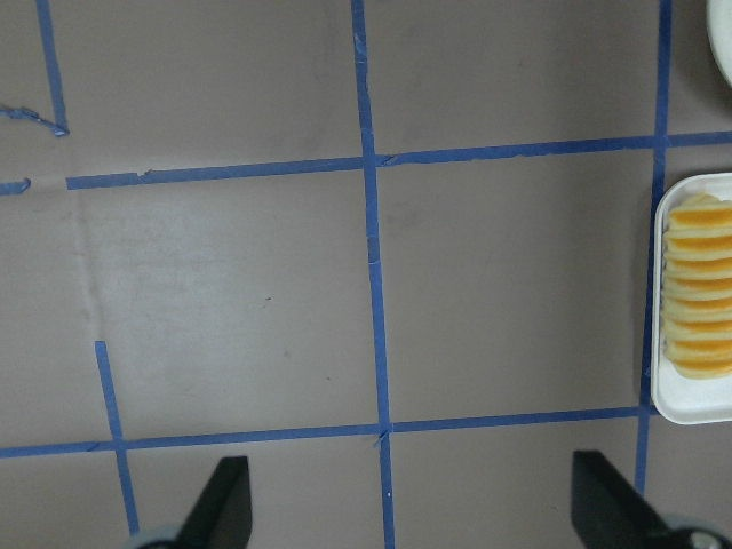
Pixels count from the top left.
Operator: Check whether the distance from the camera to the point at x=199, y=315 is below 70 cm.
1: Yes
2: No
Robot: 1
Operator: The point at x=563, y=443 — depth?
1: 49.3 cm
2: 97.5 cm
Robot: 1
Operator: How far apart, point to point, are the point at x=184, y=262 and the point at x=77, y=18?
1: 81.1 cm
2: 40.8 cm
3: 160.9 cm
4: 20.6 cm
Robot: 4
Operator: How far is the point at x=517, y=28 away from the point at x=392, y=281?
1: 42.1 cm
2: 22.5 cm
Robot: 2
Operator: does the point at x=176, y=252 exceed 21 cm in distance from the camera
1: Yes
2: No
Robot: 1
